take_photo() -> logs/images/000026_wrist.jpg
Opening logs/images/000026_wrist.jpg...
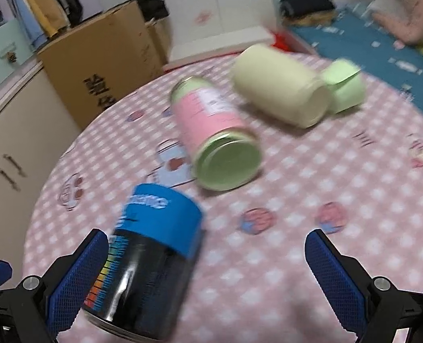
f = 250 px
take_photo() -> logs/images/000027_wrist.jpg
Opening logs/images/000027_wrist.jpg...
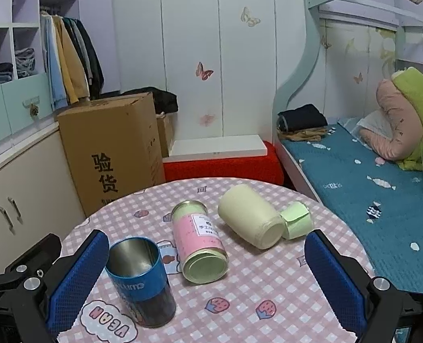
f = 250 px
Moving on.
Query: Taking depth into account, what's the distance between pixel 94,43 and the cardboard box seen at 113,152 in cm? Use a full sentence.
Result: Between pixel 94,43 and the cardboard box seen at 113,152, the distance is 93.8 cm.
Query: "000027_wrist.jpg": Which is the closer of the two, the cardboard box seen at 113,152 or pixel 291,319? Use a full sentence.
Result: Looking at the cardboard box seen at 113,152 and pixel 291,319, the camera sits closer to pixel 291,319.
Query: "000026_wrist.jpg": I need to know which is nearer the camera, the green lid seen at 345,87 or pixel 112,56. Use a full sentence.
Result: Between the green lid seen at 345,87 and pixel 112,56, the one that comes first in depth is the green lid seen at 345,87.
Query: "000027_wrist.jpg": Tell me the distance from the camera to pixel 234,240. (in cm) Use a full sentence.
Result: Pixel 234,240 is at a depth of 42.6 cm.
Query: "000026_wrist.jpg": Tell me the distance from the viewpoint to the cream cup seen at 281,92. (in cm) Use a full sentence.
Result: The distance from the camera to the cream cup seen at 281,92 is 24.6 cm.
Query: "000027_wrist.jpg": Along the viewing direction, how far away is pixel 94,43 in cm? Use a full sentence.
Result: The distance from the camera to pixel 94,43 comes out to 143.5 cm.
